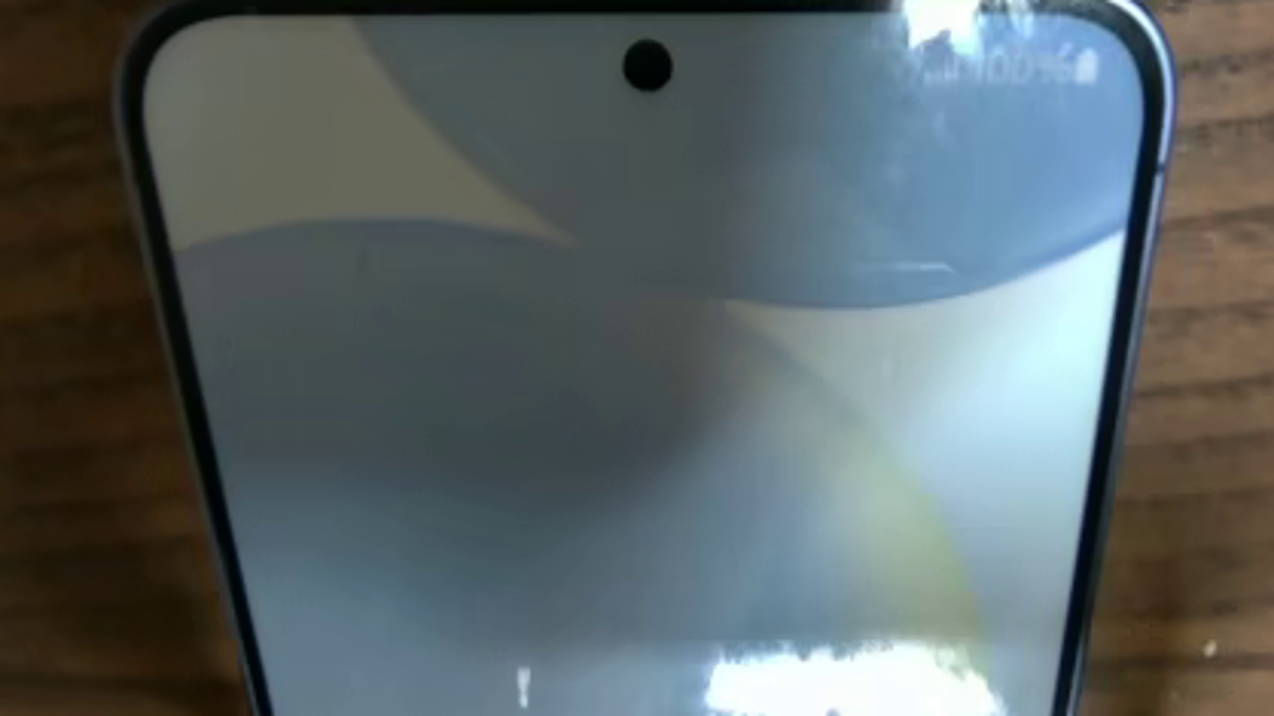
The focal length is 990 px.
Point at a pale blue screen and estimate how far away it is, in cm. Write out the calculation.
Position in the image: (669, 516)
Edge pixels: (205, 492), (1110, 492)
Size in pixels = 1110 - 205 = 905 px
True size ≈ 7.8 cm
Distance = focal length × true size / size in pixels = 990 × 7.8 / 905 = 8.5 cm
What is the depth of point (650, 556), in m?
0.087
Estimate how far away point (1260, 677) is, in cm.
10.4
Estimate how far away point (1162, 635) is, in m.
0.101
